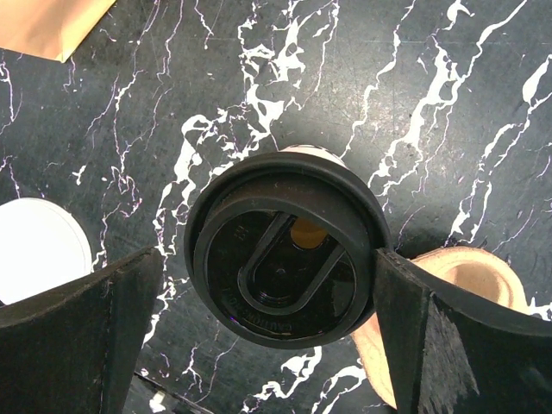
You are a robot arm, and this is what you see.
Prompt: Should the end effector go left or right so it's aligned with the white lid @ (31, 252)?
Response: left

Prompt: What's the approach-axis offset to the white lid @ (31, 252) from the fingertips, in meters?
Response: 0.081

